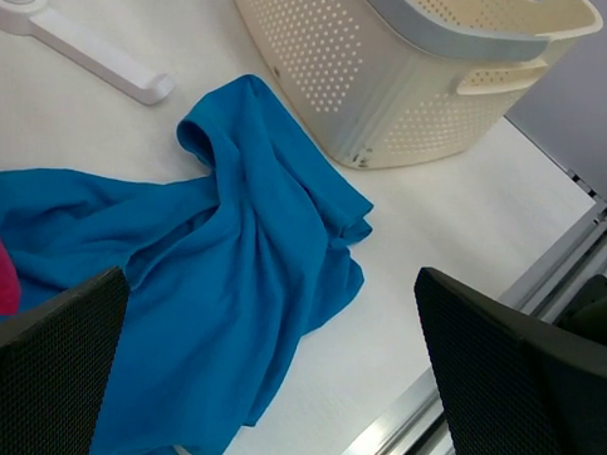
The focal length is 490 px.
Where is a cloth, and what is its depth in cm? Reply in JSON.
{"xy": [235, 262], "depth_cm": 36.6}
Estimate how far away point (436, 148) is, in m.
0.548
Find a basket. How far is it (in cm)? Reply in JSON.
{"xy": [397, 38], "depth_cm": 39.6}
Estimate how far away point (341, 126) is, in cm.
49.5
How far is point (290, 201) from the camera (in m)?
0.410
